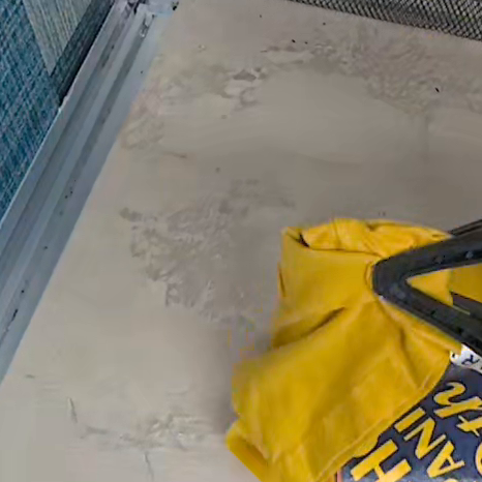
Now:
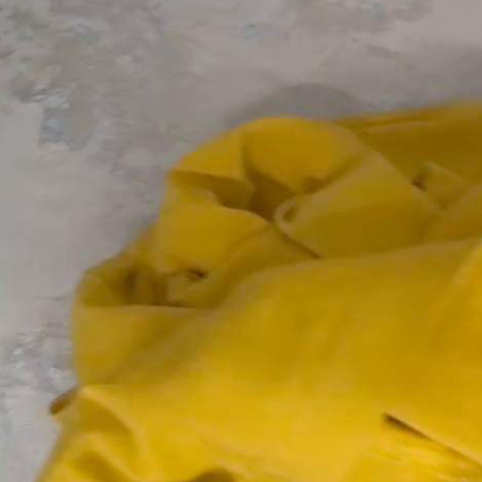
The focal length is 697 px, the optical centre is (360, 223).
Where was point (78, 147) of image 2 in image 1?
[190, 305]
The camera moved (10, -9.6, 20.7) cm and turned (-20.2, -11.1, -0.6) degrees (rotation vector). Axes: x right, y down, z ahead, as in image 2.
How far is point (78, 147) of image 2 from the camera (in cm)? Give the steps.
Same point in image 1: (190, 305)
Lens distortion: small, but non-square pixels can throw off triangulation
Depth ≈ 30.5 cm
